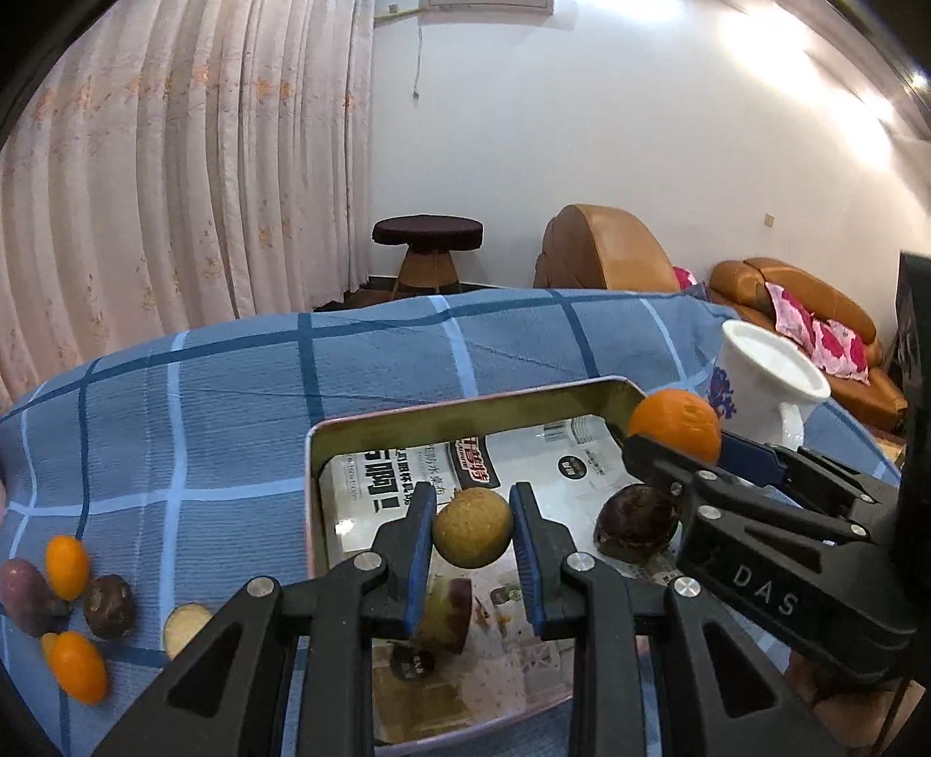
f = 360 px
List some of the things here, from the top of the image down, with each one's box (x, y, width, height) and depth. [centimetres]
1. brown leather sofa: [534, 204, 146, 88]; 115.2 cm
2. dark round stool: [372, 215, 111, 85]; 185.8 cm
3. pink floral pillow: [673, 266, 25, 23]; 150.3 cm
4. metal tray: [305, 377, 339, 380]; 23.1 cm
5. newspaper: [319, 415, 361, 329]; 21.7 cm

